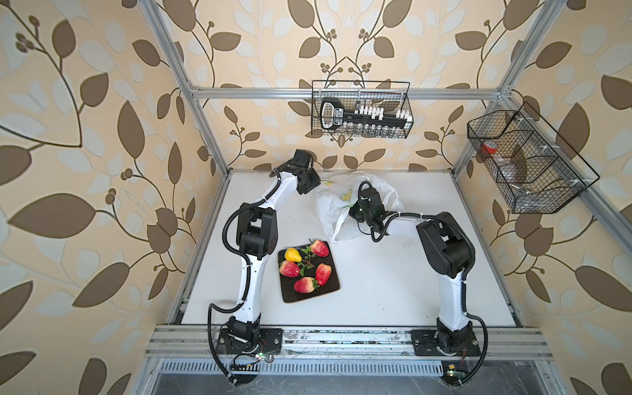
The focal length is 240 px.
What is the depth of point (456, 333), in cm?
63.3
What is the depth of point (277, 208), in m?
0.660
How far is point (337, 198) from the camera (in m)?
0.917
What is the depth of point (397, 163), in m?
1.232
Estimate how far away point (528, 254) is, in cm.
82.7
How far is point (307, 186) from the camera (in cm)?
91.9
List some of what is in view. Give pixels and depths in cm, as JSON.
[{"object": "back wire basket", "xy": [342, 114], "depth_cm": 85.3}, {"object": "side wire basket", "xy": [536, 172], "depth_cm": 74.3}]
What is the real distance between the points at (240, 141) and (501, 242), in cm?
120.0
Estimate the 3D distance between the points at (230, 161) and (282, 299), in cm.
74.9
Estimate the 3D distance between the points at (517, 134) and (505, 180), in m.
0.261
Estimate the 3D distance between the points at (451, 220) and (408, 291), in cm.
40.1
